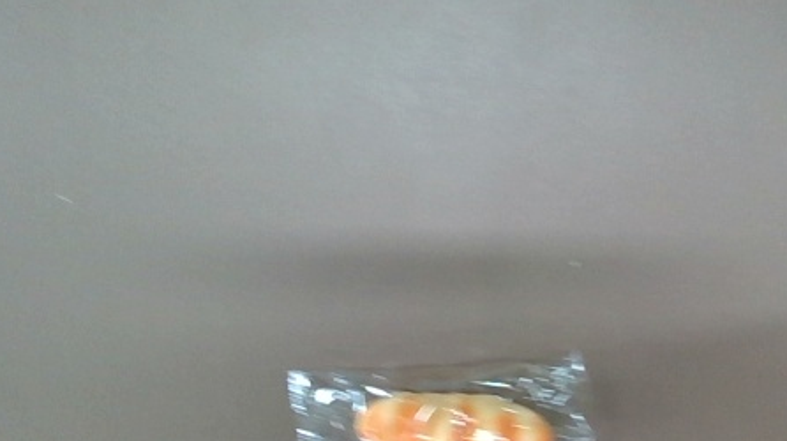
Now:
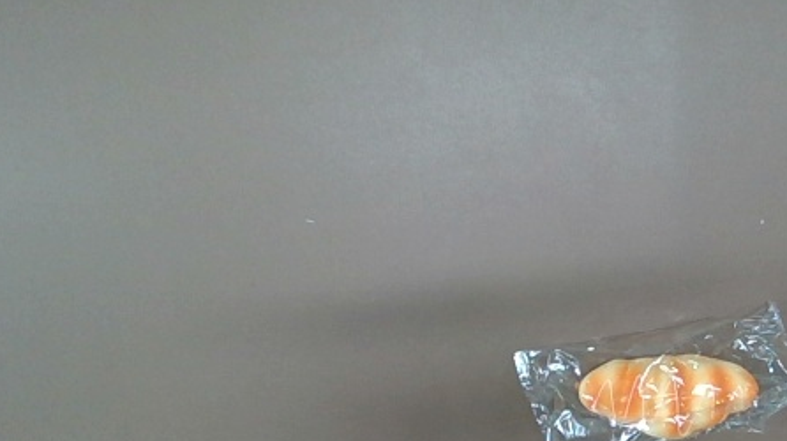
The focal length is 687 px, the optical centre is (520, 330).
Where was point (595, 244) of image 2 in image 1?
[391, 265]
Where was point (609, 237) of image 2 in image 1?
[407, 259]
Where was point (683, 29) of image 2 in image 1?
[507, 44]
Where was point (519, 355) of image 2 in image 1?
[295, 376]
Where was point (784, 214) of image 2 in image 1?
[597, 258]
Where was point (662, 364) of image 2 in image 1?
[448, 406]
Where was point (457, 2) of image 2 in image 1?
out of view
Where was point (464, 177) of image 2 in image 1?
[248, 172]
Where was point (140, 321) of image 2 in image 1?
out of view
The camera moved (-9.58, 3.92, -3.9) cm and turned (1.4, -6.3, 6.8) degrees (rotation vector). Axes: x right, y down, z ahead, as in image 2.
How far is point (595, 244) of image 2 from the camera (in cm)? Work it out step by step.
Match in image 1: (391, 265)
Lens distortion: small
Corrected for the turn = (391, 265) rotated by (-1.4, 6.3, -6.8) degrees = (462, 294)
Disparity in x = 462 − 595 = -133 px
Pixels from centre = 462 − 520 = -58 px
Depth = (focal length × move right − pixels from centre × move ahead) / disparity = (687 × (-9.58) − (-58) × (-3.9)) / (-133) = (-6581.46 − 226.2) / (-133) = -6807.66 / (-133) = 51.2 cm
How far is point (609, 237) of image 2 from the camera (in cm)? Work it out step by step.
Match in image 1: (407, 259)
Lens distortion: small
Corrected for the turn = (407, 259) rotated by (-1.4, 6.3, -6.8) degrees = (477, 286)
Disparity in x = 477 − 609 = -132 px
Pixels from centre = 477 − 520 = -43 px
Depth = (focal length × move right − pixels from centre × move ahead) / disparity = (687 × (-9.58) − (-43) × (-3.9)) / (-132) = (-6581.46 − 167.7) / (-132) = -6749.16 / (-132) = 51.1 cm
